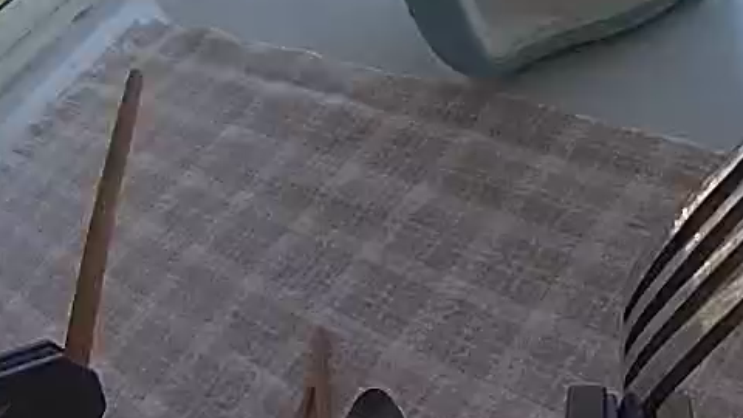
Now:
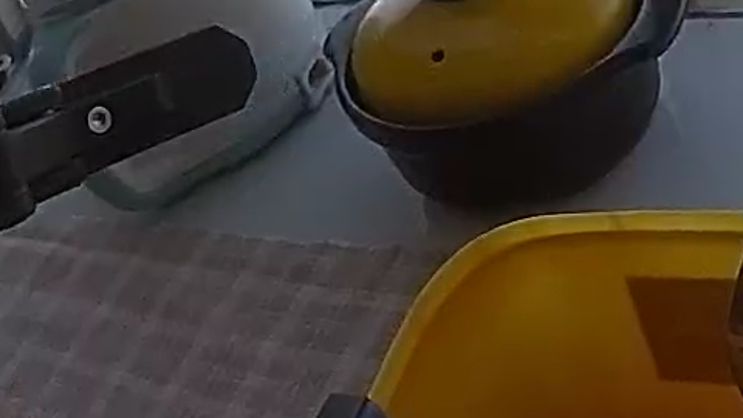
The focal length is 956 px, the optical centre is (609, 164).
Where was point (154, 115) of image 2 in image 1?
moved
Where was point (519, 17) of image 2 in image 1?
out of view
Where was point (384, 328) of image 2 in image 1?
out of view
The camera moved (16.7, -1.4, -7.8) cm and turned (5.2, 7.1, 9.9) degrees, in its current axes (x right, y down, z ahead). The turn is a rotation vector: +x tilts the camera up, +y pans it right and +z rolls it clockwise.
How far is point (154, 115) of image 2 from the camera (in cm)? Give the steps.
In image 1: it moved, so can't triangulate
Depth by eye ≈ 17.9 cm
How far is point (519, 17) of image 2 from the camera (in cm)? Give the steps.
In image 1: out of view, so can't triangulate
Depth by eye ≈ 43.7 cm
